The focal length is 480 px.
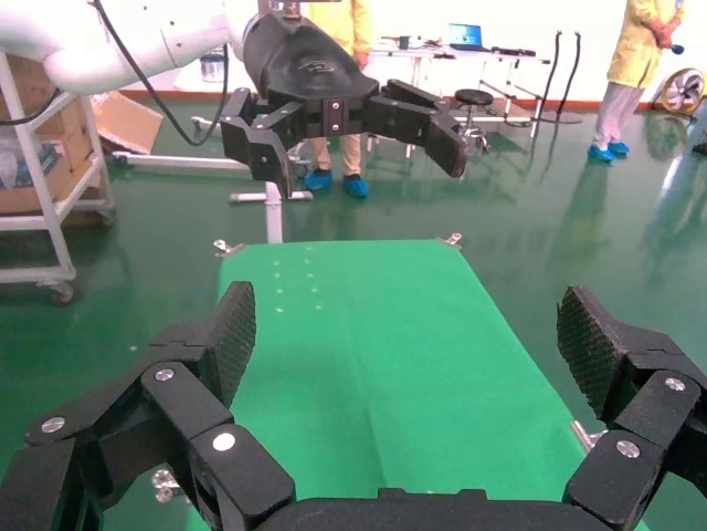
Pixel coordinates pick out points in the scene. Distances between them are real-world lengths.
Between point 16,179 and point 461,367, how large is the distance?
1.98 meters

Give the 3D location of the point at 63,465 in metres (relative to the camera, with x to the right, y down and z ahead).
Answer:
(-0.047, 0.032, 0.080)

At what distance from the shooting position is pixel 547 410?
856 mm

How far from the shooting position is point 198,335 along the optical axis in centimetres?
11.7

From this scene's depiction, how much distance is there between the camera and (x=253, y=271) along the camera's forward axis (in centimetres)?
127.1

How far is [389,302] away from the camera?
1144 mm

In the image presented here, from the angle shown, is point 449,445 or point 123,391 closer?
point 123,391

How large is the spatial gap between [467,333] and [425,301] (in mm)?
144

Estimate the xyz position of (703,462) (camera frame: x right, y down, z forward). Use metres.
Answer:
(0.069, 0.039, 0.091)

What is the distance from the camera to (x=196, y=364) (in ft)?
0.35

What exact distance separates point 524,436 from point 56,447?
33.39 inches

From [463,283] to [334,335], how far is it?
14.66 inches

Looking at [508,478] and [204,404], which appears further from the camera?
[508,478]

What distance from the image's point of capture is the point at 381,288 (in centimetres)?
119.3

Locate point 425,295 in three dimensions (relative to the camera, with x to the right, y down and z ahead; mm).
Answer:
(177, 74, 1165)

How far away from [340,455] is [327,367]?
0.20 metres

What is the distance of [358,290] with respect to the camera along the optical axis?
1.19 metres

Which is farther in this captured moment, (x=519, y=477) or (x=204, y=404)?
(x=519, y=477)

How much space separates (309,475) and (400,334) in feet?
1.23

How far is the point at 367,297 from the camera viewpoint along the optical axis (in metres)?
1.16

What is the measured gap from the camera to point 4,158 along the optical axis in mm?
1968
